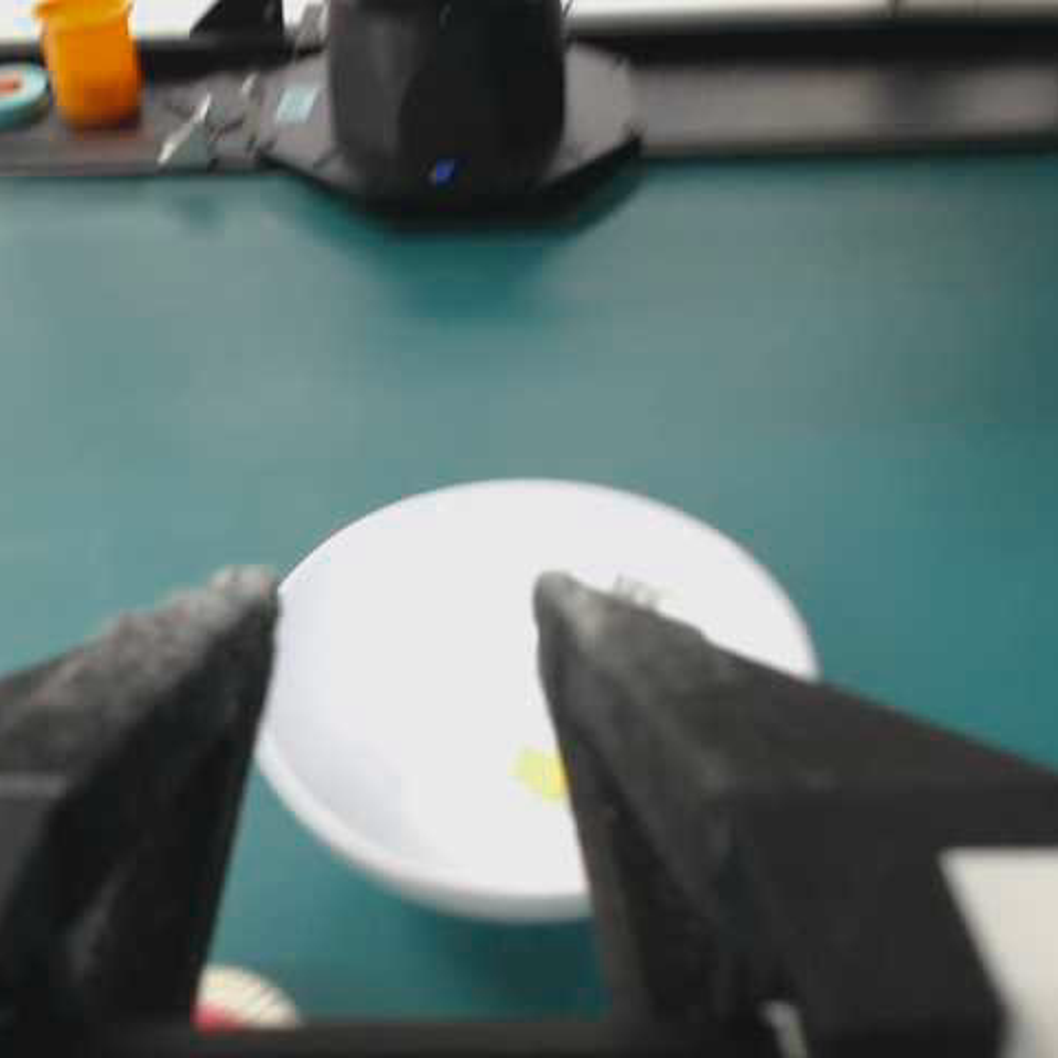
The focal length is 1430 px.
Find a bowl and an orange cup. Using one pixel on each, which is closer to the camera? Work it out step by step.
Bowl: at (459, 662), depth ≈ 44.1 cm
Orange cup: at (89, 58), depth ≈ 78.6 cm
Comparison: 44.1 < 78.6
Closer: bowl
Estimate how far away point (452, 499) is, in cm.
43.5
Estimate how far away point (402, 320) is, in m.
0.629
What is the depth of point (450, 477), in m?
0.545
